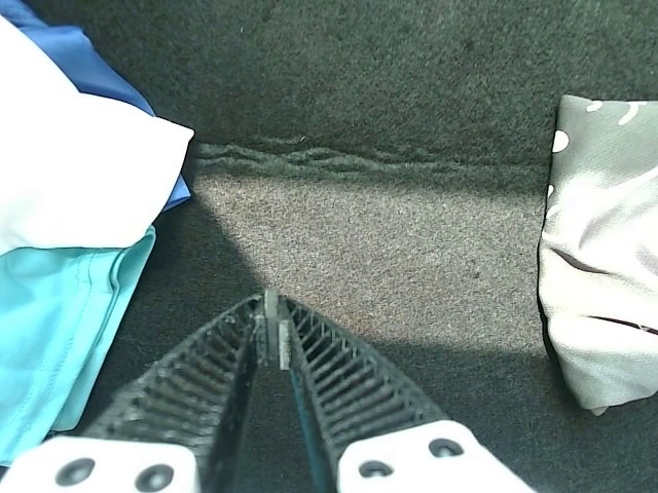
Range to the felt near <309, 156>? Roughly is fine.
around 23 centimeters
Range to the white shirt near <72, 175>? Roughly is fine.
around 20 centimeters
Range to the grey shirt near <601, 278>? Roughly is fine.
around 23 centimeters
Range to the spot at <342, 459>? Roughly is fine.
around 8 centimeters
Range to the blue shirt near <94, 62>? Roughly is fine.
around 19 centimeters
